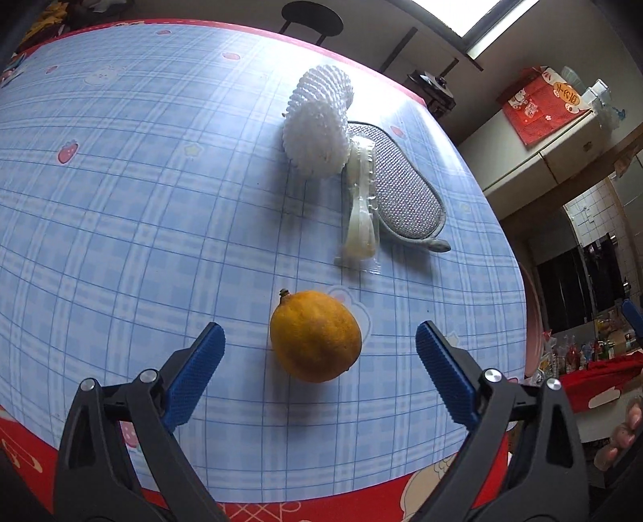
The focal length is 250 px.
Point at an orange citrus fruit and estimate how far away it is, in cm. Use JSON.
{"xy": [315, 335], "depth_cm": 11.6}
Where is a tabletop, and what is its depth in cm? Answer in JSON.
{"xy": [120, 200], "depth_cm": 13.2}
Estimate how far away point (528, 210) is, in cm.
136.7
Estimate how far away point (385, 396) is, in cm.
16.3
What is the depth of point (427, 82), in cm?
83.5
